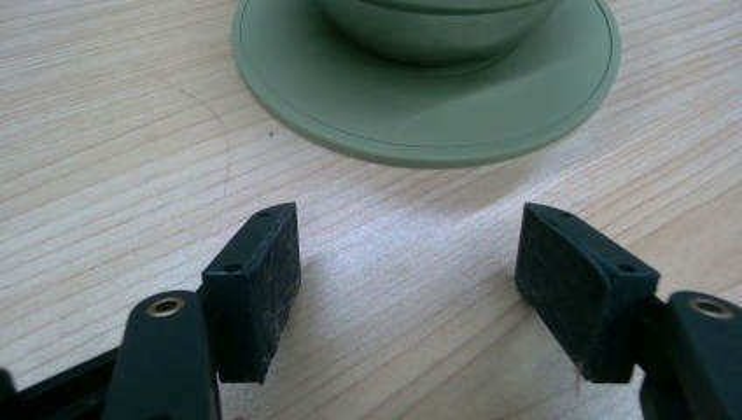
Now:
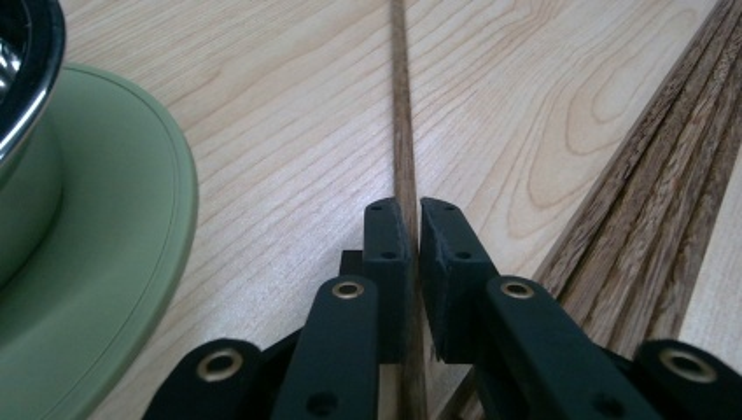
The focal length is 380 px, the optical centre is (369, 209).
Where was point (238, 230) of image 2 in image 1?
[650, 62]
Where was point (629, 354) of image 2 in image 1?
out of view
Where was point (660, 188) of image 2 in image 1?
out of view
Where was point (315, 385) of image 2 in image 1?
on the gripper
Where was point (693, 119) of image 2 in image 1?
out of view
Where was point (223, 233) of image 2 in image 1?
[638, 62]
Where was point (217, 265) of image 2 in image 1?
[639, 79]
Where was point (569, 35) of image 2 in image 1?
out of view
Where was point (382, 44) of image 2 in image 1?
out of view
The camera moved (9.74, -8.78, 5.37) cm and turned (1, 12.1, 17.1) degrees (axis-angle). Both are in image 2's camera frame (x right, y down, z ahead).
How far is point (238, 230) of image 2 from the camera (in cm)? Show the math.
Match in image 1: (650, 62)
Lens distortion: small
Corrected for the turn = (650, 62) rotated by (-1, -12.1, -17.1) degrees = (495, 28)
Shift in x = 495 - 238 = 257 px
Pixels from centre = 495 - 369 = 126 px
Depth = (focal length * move right - pixels from centre * move ahead) / shift = (380 * 9.74 - 126 * 5.37) / 257 = (3701.2 - 676.62) / 257 = 3024.58 / 257 = 11.8 cm
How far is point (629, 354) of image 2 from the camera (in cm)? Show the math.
Match in image 1: out of view, so can't triangulate
Estimated depth ~ 9.6 cm
